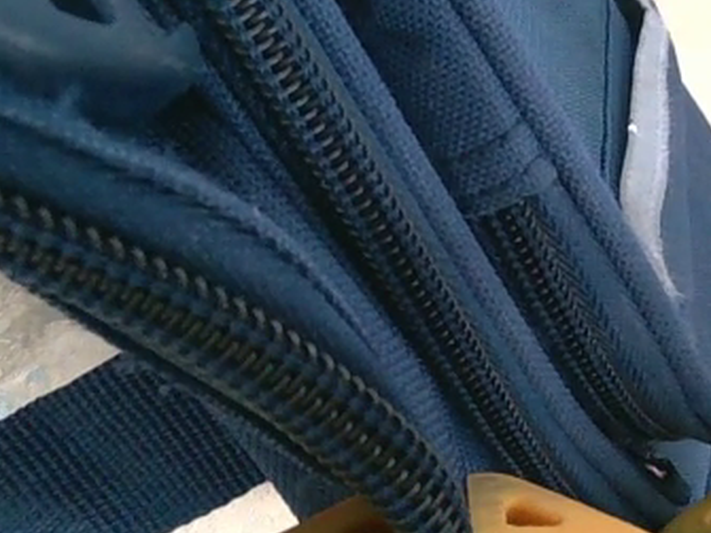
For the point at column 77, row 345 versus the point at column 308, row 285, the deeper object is the point at column 77, row 345.
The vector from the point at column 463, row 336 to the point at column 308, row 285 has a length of three centimetres.
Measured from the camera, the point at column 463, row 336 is nine centimetres away.
